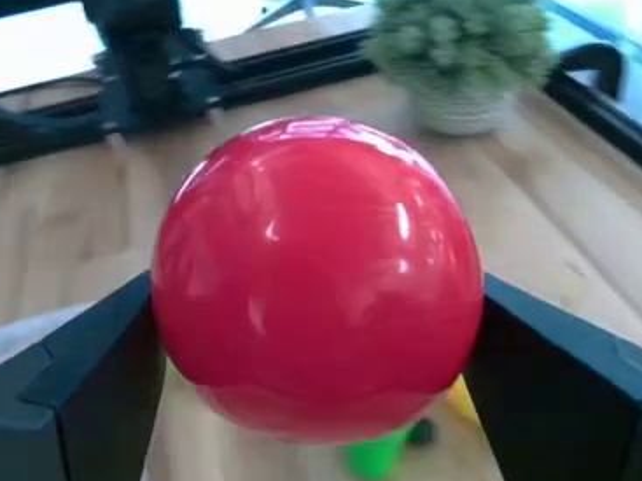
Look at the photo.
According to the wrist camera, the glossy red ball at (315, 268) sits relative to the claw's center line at 0.021 m up.
